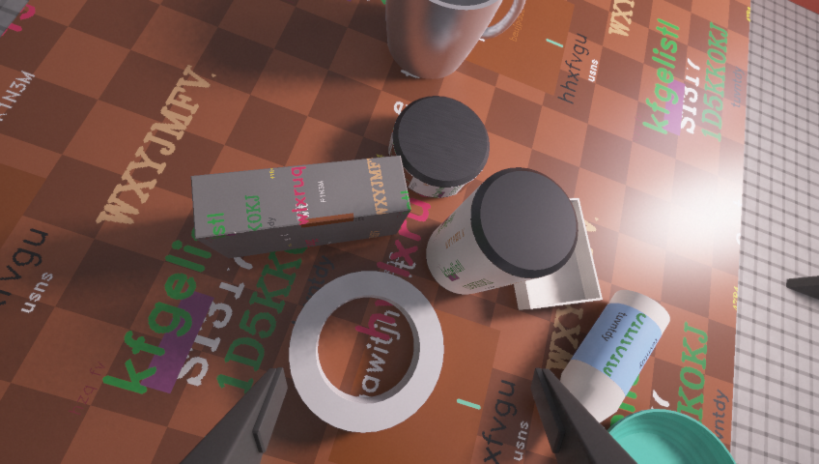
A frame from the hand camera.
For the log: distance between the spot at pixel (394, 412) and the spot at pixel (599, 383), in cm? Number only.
15.3
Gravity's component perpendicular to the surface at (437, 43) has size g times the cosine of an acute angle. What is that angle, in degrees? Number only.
85
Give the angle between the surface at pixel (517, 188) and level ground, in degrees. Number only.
0
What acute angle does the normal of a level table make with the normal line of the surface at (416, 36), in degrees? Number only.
85
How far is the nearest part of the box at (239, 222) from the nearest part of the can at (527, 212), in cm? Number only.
2.8
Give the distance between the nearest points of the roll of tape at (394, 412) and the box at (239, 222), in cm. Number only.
3.0
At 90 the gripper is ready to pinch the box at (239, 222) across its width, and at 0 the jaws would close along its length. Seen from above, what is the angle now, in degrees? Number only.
11
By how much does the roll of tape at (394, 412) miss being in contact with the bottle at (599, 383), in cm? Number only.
9.1
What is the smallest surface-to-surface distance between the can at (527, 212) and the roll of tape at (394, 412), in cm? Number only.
2.0
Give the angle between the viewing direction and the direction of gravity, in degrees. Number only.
17
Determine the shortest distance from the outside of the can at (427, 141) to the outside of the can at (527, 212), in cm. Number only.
2.1
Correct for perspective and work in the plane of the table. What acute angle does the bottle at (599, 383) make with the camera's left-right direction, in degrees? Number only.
48
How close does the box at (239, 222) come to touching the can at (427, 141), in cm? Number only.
1.4
